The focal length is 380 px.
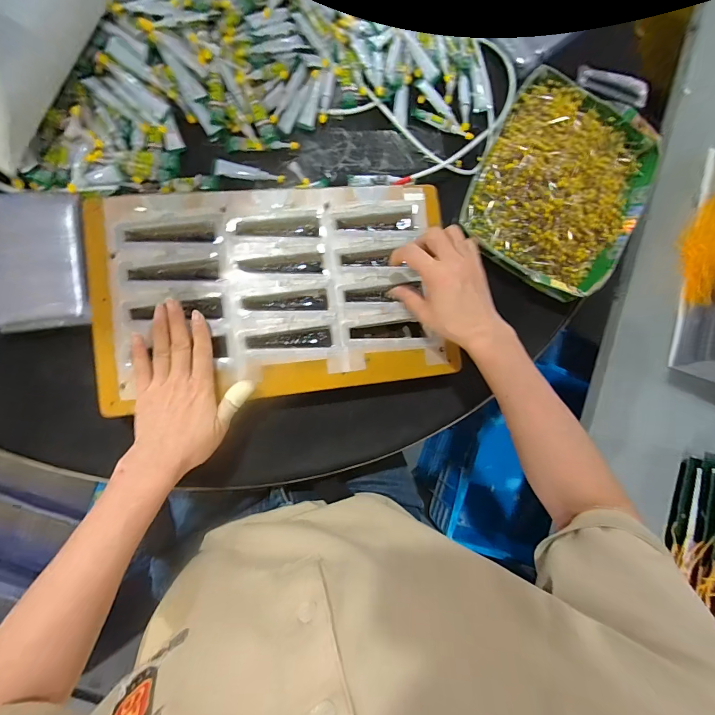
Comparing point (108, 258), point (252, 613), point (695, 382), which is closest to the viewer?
point (252, 613)

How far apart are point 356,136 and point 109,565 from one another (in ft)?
1.724

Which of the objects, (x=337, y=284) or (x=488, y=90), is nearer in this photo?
(x=337, y=284)

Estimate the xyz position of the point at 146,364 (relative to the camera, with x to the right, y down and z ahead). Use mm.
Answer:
(-209, 7, 372)

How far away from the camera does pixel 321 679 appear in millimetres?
179

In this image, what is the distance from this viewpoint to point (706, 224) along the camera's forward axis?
540mm

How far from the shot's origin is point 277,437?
0.447 m

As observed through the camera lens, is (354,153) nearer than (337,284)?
No

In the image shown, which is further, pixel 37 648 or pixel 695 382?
pixel 695 382

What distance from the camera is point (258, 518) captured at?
0.402 meters

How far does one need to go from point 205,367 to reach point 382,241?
23.8 centimetres

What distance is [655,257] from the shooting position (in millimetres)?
552

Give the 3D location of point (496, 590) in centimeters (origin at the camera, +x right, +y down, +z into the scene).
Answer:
(9.7, 16.3, 26.3)

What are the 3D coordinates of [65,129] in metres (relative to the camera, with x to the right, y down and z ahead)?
(-0.320, -0.249, 0.411)

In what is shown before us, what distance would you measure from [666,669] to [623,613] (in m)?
0.041

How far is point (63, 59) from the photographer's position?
40.3 cm

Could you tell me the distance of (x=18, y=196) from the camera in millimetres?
407

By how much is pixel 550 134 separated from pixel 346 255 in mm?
319

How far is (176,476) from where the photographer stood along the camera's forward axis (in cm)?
33.3

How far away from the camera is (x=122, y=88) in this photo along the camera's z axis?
42.2cm

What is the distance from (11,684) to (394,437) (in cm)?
36.6

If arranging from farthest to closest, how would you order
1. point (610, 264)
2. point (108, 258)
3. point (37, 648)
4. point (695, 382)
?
point (695, 382)
point (610, 264)
point (108, 258)
point (37, 648)

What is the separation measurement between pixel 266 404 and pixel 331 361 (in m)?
0.102
